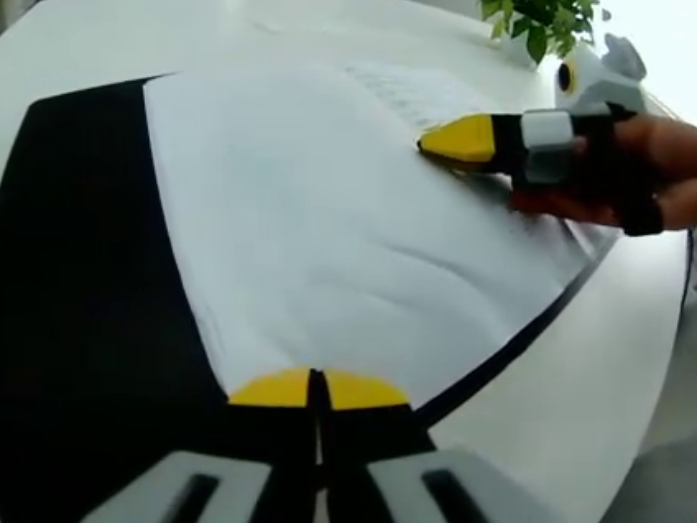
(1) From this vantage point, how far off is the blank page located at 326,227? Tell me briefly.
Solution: The camera is 17.5 cm from the blank page located at 326,227.
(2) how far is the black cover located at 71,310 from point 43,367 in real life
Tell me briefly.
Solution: Around 3.0 cm, point to point.
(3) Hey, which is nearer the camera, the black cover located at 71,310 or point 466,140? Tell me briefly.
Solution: The black cover located at 71,310 is in front.
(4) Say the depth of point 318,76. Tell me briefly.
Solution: 28.7 cm, roughly.
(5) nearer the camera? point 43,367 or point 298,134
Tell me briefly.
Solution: The nearer one is point 43,367.
